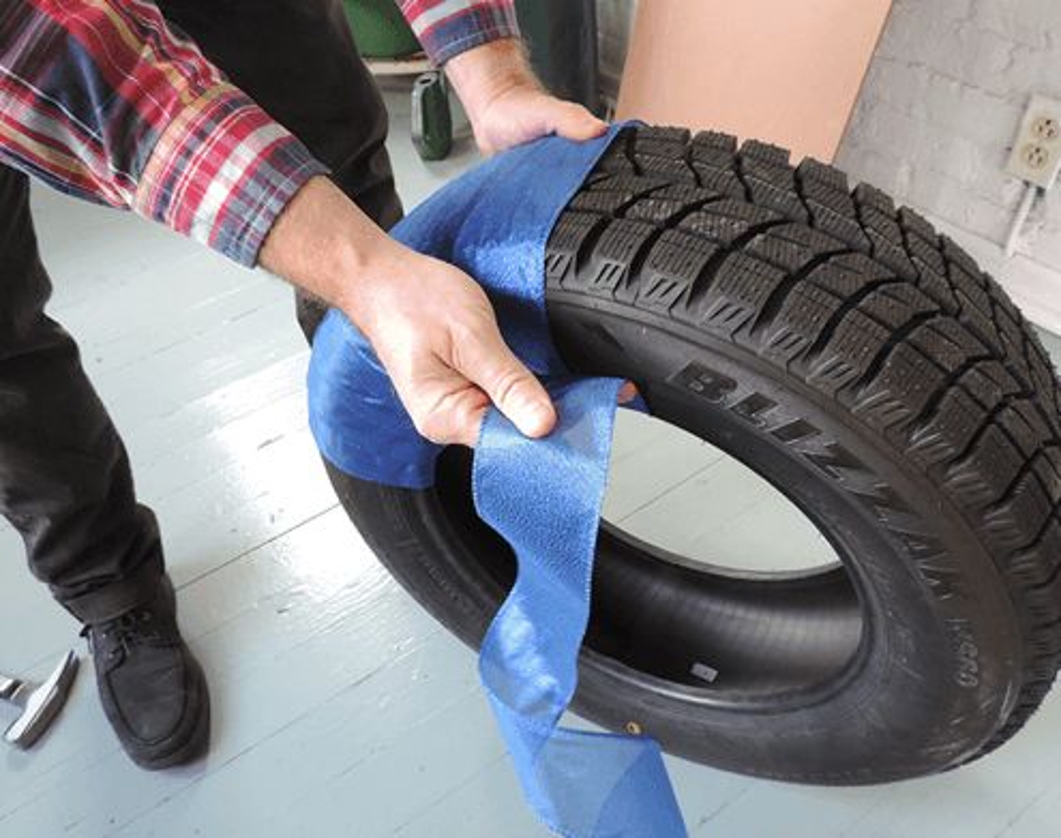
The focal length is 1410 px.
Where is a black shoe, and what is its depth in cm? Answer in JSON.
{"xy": [151, 684], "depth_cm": 137.0}
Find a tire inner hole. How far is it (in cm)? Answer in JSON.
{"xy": [695, 573], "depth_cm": 129.7}
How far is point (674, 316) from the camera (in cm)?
91.2
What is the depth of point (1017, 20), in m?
1.660
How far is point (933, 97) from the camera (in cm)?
182.5
